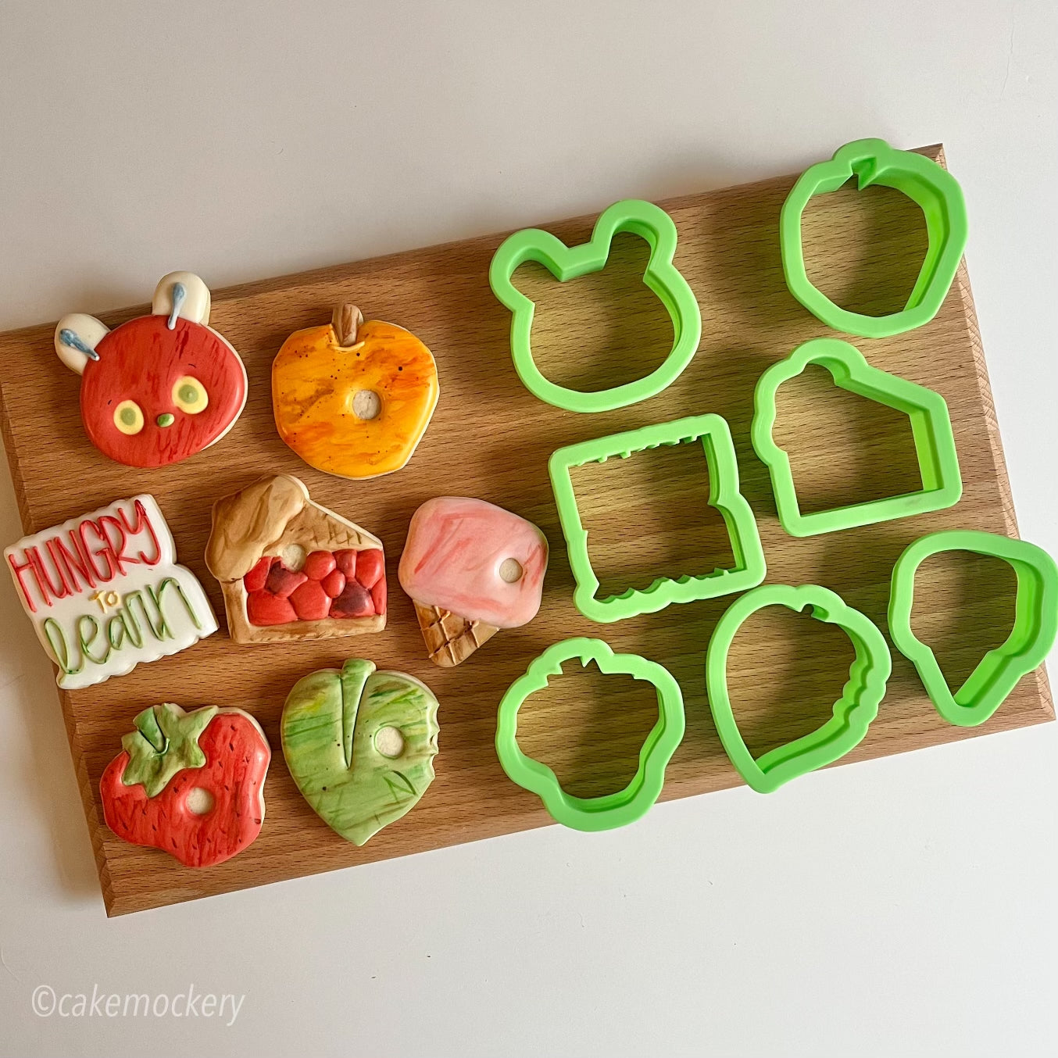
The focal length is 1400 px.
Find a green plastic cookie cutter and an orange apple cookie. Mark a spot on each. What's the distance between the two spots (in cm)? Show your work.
Green plastic cookie cutter: at (592, 262), depth ≈ 52.5 cm
Orange apple cookie: at (352, 394), depth ≈ 52.7 cm
Gap in the image plane ≈ 10.3 cm
Depth gap = 52.7 - 52.5 = 0.2 cm
Distance = √(gap in the image plane² + depth gap²) = √(10.3² + 0.2²) = 10.3 cm
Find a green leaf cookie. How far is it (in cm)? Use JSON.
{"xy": [359, 745], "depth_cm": 53.3}
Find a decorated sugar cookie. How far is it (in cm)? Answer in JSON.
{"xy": [155, 378], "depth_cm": 52.0}
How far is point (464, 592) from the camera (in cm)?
52.3
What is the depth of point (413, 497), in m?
0.539
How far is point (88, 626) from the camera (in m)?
0.530
